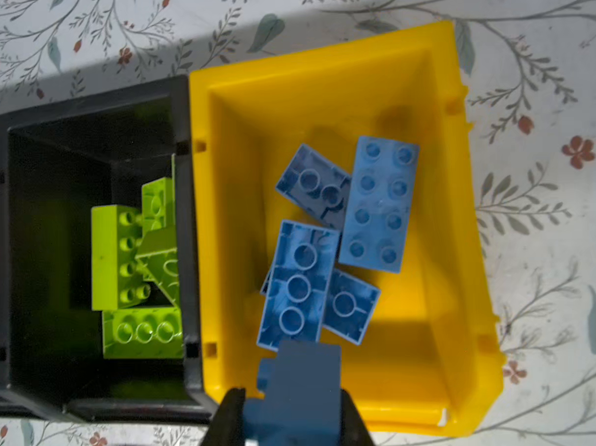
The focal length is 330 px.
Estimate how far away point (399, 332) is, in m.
0.204
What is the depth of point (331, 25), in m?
0.230
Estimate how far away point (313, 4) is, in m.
0.234
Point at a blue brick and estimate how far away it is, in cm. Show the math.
Pixel: (386, 160)
Opposite edges: (348, 199), (409, 209)
Span in pixels = √((409 - 348)² + (209 - 199)²) = 62 px
Physical span ≈ 3.1 cm
Depth = focal length × physical span / span in pixels = 330 × 3.1 / 62 = 16.5 cm
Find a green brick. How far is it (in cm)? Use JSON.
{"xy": [118, 286], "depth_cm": 21.4}
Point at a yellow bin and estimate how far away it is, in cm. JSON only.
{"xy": [380, 86], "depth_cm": 16.6}
